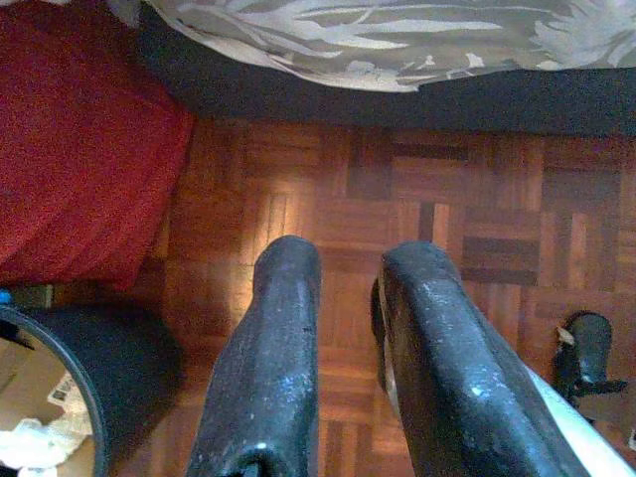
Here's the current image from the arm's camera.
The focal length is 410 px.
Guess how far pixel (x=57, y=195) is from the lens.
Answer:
46.9 centimeters
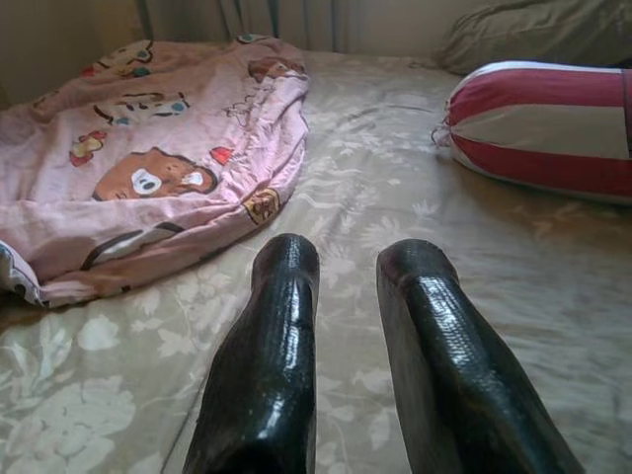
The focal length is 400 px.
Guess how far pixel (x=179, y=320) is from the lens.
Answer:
48.8 centimeters
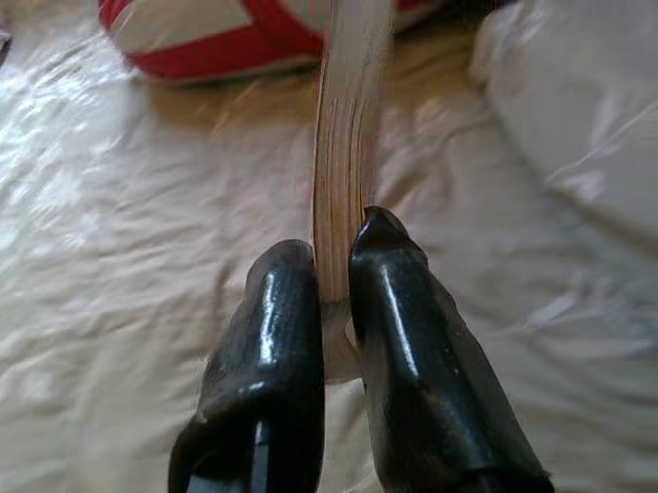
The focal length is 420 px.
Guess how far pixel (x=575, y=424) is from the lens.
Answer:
30.9 centimeters
